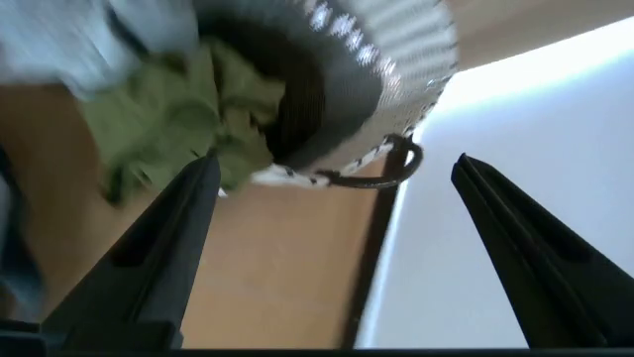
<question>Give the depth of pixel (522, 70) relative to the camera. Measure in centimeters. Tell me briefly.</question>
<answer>The camera sees pixel (522, 70) at a depth of 79.1 centimeters.</answer>
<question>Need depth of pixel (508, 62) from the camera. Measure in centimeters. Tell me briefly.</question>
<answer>Pixel (508, 62) is at a depth of 80.6 centimeters.</answer>
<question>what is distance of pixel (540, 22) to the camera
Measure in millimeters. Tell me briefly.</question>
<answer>From where the picture was taken, pixel (540, 22) is about 713 millimeters away.</answer>
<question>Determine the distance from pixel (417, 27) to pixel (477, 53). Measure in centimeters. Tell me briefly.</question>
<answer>Pixel (417, 27) and pixel (477, 53) are 38.6 centimeters apart.</answer>
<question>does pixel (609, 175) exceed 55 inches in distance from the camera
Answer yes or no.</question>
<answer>no</answer>
